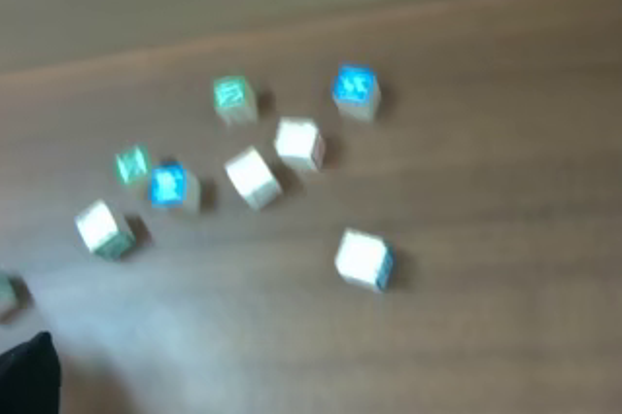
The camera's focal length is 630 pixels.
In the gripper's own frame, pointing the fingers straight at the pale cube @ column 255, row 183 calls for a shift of 91mm to the left and 174mm down.
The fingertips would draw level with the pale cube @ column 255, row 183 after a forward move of 387mm.
